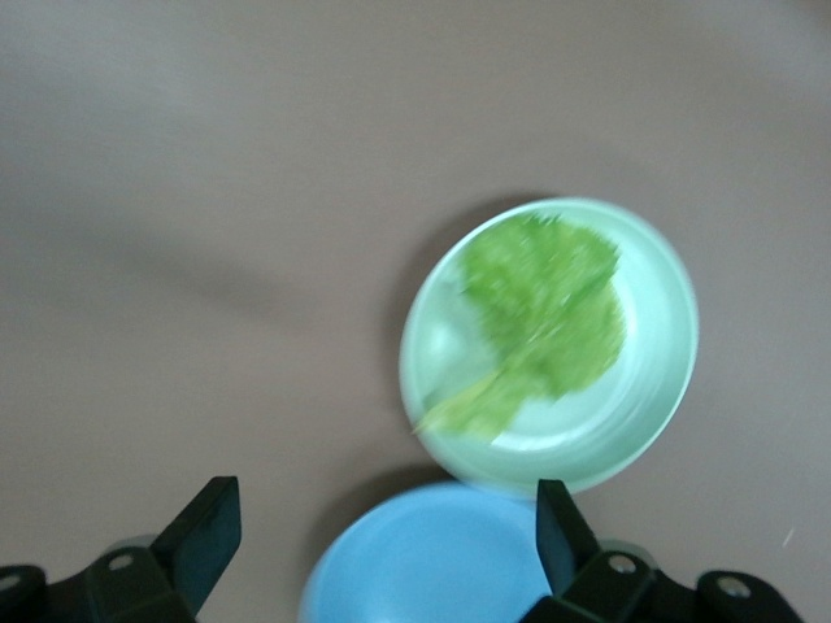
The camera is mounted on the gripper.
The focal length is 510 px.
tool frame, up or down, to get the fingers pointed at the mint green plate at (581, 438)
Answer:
down
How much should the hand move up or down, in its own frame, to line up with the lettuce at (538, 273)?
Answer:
0.076 m up
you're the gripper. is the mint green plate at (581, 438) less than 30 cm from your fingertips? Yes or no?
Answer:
yes
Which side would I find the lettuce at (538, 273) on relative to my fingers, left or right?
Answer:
right
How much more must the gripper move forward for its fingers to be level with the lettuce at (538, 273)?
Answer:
about 0.164 m
